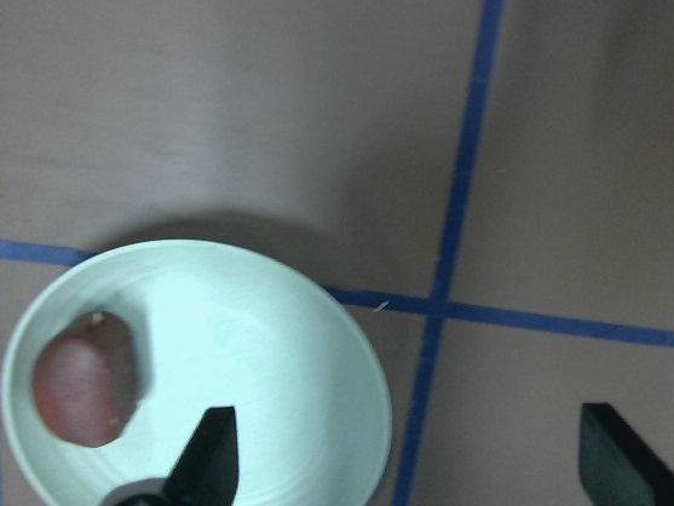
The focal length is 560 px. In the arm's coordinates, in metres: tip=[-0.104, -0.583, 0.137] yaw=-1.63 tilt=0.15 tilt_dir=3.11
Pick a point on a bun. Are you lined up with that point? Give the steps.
Bun: at (81, 390)
Where the gripper would land: (383, 260)
Gap right in the image ≈ -0.147 m
Gap up in the image ≈ -0.052 m
Image right, in the arm's axes = (cos(yaw), sin(yaw)) = (cos(-1.63), sin(-1.63)) = (-0.059, -0.998)
Image up, in the arm's axes = (-sin(yaw), cos(yaw)) = (0.998, -0.059)
Move = gap right × image right + gap up × image up = -0.147 × (-0.059, -0.998) + (-0.052) × (0.998, -0.059) = (-0.043, 0.150) m
New position = tip + move = (-0.104, -0.583) + (-0.043, 0.150) = (-0.147, -0.433) m
Distance to move = √((-0.043)² + 0.150²) = 0.156 m
Lined up (within 0.02 m)? 0.156 ≥ 0.02, so no
